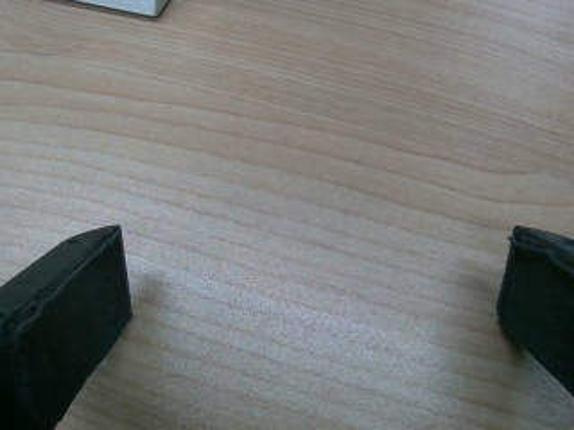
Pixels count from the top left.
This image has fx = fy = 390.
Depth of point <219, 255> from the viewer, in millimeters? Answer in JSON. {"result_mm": 103}
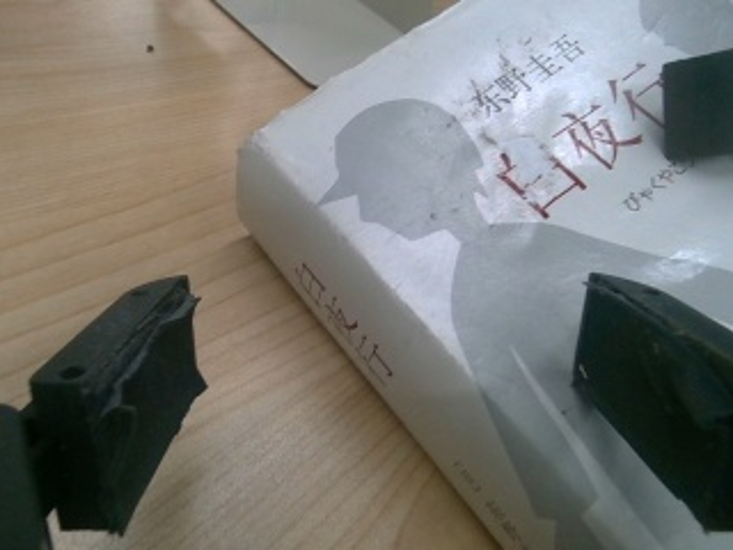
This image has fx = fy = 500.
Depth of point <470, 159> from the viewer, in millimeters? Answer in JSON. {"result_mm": 138}
